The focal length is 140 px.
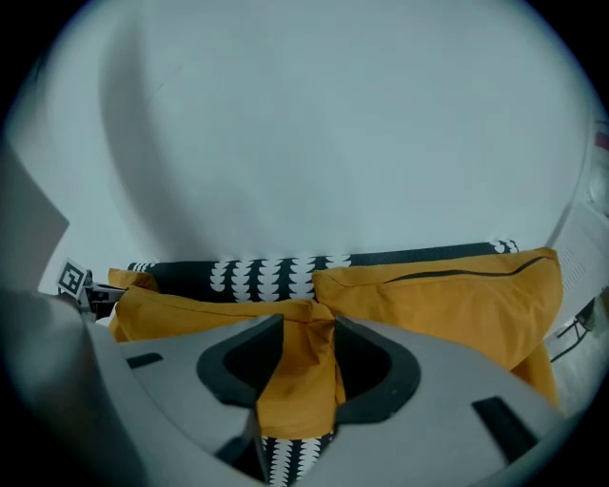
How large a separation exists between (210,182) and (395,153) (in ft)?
0.908

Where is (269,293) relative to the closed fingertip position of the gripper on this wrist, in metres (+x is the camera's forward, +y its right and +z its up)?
(0.156, -0.062, -0.044)

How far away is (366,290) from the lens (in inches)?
5.41

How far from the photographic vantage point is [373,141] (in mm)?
145

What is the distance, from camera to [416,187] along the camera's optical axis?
171 mm

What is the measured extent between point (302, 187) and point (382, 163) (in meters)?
0.114

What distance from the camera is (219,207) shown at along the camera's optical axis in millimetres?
231

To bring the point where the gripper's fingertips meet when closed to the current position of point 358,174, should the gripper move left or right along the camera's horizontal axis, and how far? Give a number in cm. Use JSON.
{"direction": "right", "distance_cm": 7.8}

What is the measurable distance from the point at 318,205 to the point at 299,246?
0.296 feet

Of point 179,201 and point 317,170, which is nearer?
point 317,170

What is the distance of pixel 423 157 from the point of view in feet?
0.468

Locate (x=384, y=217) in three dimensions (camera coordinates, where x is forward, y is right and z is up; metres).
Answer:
(0.209, 0.126, 0.041)

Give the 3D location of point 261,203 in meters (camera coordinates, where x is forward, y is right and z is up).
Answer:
(0.219, -0.071, 0.064)

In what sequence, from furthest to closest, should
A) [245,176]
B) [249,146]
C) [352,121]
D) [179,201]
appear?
[179,201], [245,176], [249,146], [352,121]

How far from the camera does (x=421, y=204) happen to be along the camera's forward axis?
184 mm

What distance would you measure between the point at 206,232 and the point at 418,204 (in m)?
0.398

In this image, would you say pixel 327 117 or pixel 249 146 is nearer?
pixel 327 117

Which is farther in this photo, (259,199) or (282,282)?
(282,282)

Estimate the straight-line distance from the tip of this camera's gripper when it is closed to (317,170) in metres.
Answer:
0.168

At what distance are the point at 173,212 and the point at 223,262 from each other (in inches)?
6.38

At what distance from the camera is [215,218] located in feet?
0.806

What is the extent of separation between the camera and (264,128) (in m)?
0.149

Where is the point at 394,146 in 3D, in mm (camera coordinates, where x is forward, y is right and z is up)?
(144, 113, 122)

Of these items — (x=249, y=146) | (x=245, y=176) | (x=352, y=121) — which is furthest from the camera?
(x=245, y=176)

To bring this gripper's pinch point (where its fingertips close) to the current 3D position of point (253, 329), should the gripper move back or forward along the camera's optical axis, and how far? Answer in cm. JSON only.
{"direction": "back", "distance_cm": 3.2}

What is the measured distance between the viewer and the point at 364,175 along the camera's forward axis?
17.5cm

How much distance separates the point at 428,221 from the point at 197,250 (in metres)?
0.501
